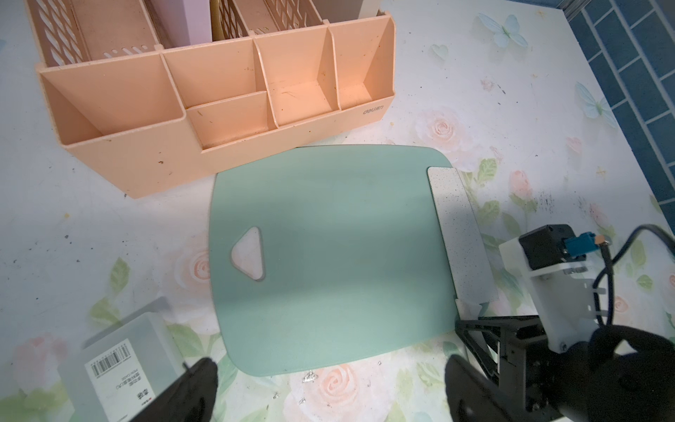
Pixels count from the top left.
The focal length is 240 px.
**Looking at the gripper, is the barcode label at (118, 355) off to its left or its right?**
The barcode label at (118, 355)? left.

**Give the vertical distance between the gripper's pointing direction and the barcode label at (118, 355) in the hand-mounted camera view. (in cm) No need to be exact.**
Around 10 cm down, I think.

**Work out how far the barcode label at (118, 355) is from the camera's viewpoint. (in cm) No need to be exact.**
That's 20 cm.

